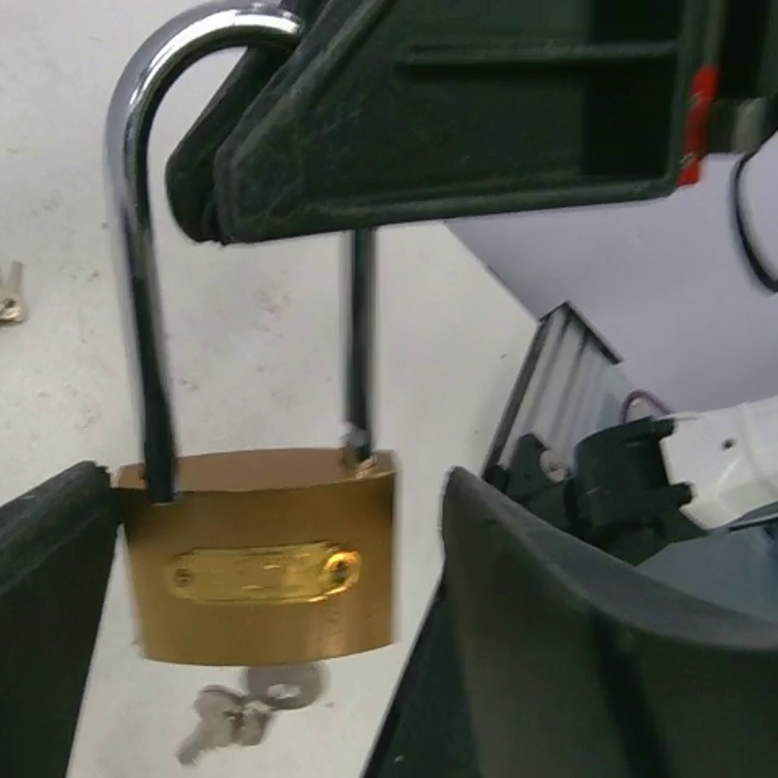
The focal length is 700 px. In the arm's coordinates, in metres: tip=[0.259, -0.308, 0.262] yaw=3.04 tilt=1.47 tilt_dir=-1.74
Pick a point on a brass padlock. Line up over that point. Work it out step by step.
Brass padlock: pixel (258, 527)
Where the gripper would land: (272, 477)
Offset right in the image ≈ -0.007 m
Offset up in the image ≈ -0.016 m
Image right, in the arm's axes = (cos(yaw), sin(yaw)) = (cos(3.04), sin(3.04)) = (-0.995, 0.101)
Image up, in the arm's axes = (-sin(yaw), cos(yaw)) = (-0.101, -0.995)
Move = offset right × image right + offset up × image up = -0.007 × (-0.995, 0.101) + (-0.016) × (-0.101, -0.995) = (0.009, 0.015) m
Goal = tip + move = (0.259, -0.308) + (0.009, 0.015) = (0.268, -0.293) m
Length of the move = √(0.009² + 0.015²) = 0.017 m
Lined up already (within 0.02 m)? 0.017 < 0.02, so yes
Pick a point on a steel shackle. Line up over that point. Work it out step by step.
Steel shackle: pixel (182, 44)
Where the gripper would land: (272, 477)
Offset right in the image ≈ -0.052 m
Offset up in the image ≈ 0.033 m
Image right, in the arm's axes = (cos(yaw), sin(yaw)) = (cos(3.04), sin(3.04)) = (-0.995, 0.101)
Image up, in the arm's axes = (-sin(yaw), cos(yaw)) = (-0.101, -0.995)
Move = offset right × image right + offset up × image up = -0.052 × (-0.995, 0.101) + 0.033 × (-0.101, -0.995) = (0.048, -0.038) m
Goal = tip + move = (0.259, -0.308) + (0.048, -0.038) = (0.307, -0.346) m
Length of the move = √(0.048² + (-0.038)²) = 0.061 m
Lined up already (within 0.02 m)? 0.061 ≥ 0.02, so no
